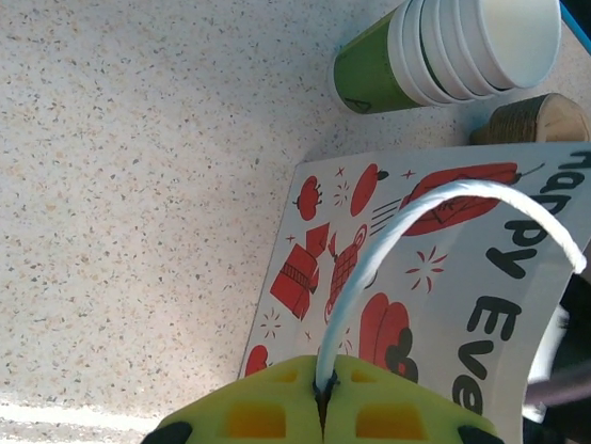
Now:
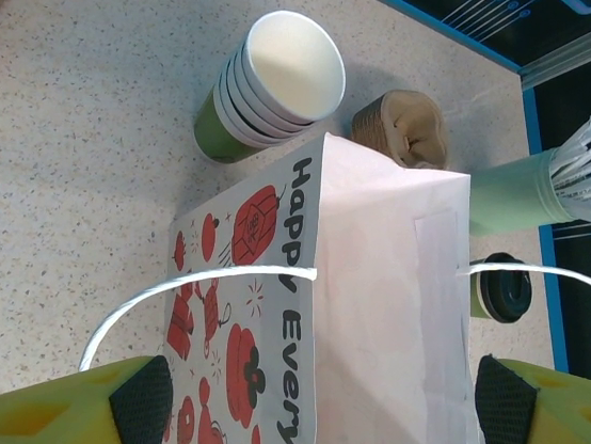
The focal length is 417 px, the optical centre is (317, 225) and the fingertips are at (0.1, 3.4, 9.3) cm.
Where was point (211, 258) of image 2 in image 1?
[361, 213]
